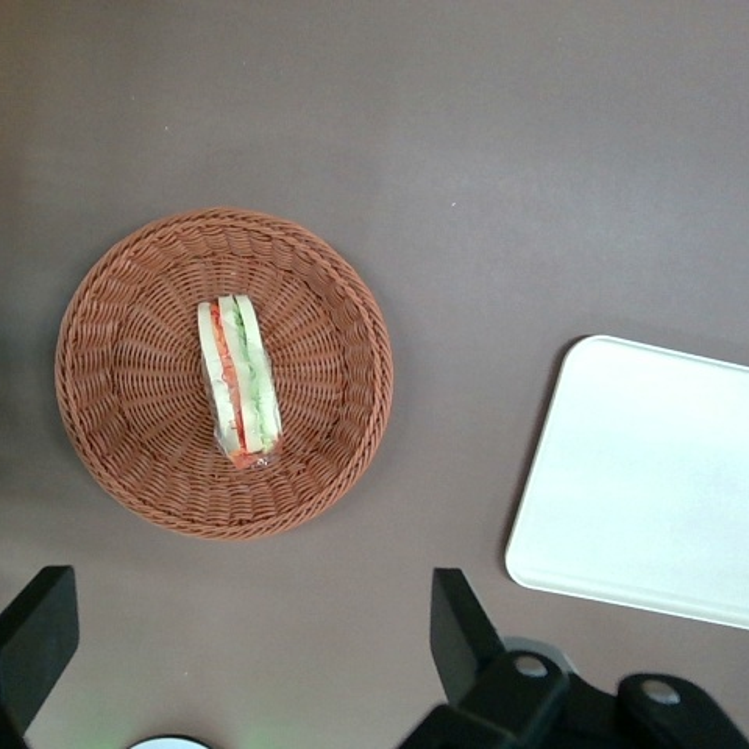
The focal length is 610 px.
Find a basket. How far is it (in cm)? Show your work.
Location: (113, 367)
Opposite edges: (55, 374), (392, 374)
Apparent size = 392 - 55 = 337 px
Real size ~ 29.2 cm
Distance = focal length * real size / apparent size = 610 * 29.2 / 337 = 52.9 cm
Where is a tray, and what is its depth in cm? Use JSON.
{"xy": [674, 484], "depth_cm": 60.5}
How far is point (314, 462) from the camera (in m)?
0.572
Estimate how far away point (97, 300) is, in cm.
52.3
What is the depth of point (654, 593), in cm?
62.6
